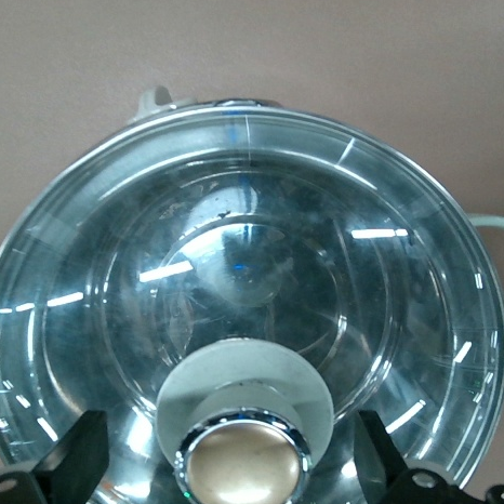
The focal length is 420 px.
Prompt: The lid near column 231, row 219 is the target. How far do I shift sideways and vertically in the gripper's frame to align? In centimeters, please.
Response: left 0.2, up 7.9

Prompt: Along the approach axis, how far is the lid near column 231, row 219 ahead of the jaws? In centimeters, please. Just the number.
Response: 3.9

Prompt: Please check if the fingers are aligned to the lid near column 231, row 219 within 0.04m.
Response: no

